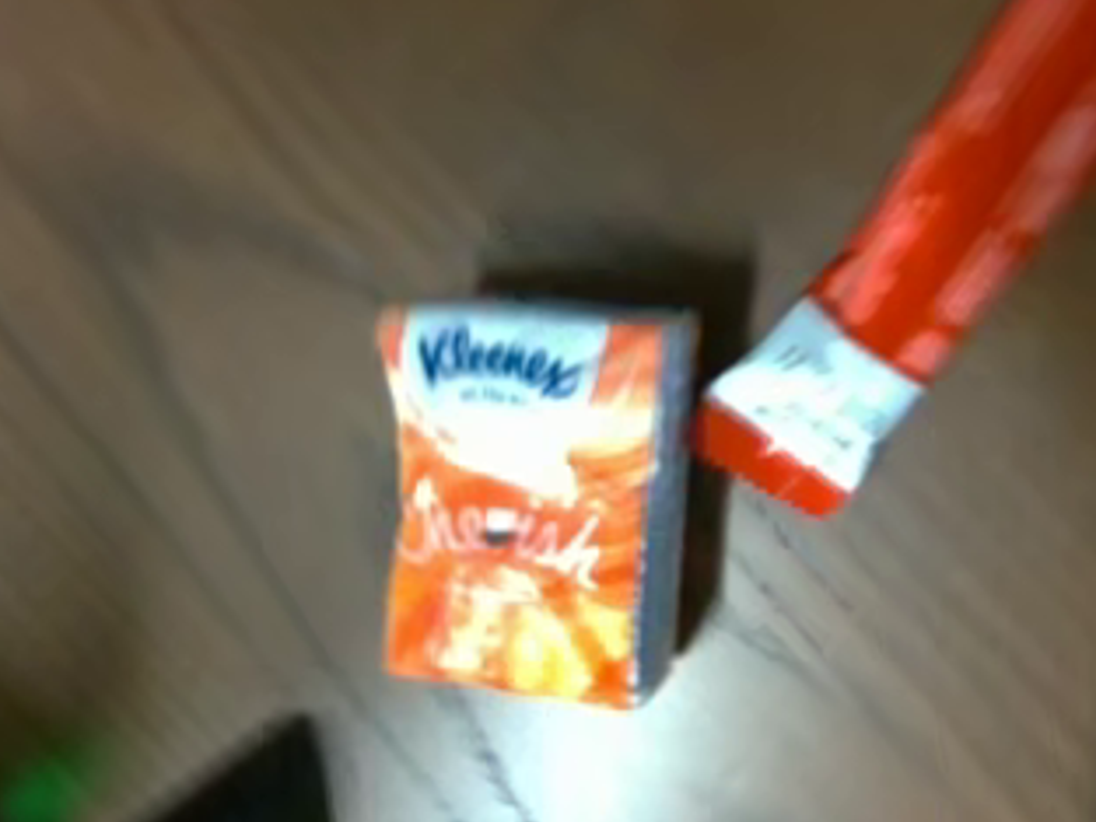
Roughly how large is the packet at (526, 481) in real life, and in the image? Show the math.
Actual size ~ 7.0 cm
Opposite edges: (513, 692), (538, 304)
Size in the image = sqrt((538 - 513)**2 + (692 - 304)**2) = 389 px
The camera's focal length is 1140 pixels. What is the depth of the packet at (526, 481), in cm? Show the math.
Distance = focal length * actual size / size in the image = 1140 * 7.0 / 389 = 20.5 cm
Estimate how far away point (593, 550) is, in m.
0.198
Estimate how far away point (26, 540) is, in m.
0.264
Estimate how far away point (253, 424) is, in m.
0.245
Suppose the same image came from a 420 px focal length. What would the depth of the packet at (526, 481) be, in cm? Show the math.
Distance = focal length * actual size / size in the image = 420 * 7.0 / 389 = 7.6 cm
